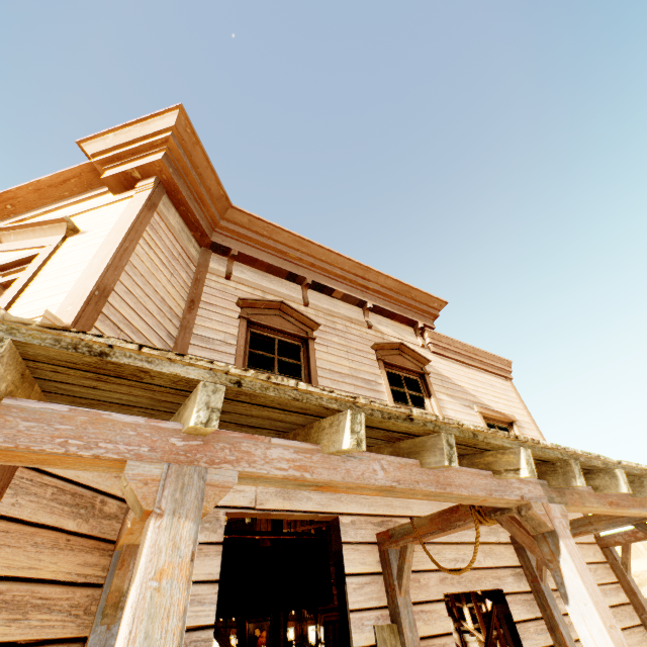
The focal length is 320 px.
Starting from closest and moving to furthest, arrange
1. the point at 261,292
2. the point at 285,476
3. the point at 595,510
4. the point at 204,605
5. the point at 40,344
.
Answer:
the point at 40,344 < the point at 285,476 < the point at 204,605 < the point at 595,510 < the point at 261,292

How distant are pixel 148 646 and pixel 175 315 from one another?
3.58m

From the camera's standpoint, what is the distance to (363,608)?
10.3ft

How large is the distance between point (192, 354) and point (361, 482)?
9.62ft

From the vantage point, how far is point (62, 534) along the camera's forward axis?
2170mm

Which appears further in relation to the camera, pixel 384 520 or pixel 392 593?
pixel 384 520

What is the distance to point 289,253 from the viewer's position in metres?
5.91

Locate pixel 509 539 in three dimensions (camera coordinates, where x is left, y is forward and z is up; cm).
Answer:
(-269, 468, -312)

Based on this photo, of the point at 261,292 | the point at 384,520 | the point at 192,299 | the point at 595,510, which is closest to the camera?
the point at 595,510

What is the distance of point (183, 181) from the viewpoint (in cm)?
475

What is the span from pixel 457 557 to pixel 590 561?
3.13 metres

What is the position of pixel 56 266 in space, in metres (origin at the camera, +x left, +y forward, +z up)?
(2.88, 3.48, 0.61)

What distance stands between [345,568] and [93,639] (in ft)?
7.00

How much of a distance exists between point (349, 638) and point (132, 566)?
2.10 metres

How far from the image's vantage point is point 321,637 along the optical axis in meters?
8.00

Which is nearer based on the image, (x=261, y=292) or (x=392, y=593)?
(x=392, y=593)

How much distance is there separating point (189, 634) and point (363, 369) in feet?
12.4

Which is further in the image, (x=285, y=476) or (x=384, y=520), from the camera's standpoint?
(x=384, y=520)

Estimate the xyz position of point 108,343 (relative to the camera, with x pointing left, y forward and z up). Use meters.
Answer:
(0.77, 1.17, -0.07)

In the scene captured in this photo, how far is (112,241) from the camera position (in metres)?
3.45

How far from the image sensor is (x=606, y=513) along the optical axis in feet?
9.76

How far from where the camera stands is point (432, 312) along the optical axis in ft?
24.4

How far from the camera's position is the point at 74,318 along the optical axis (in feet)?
8.59
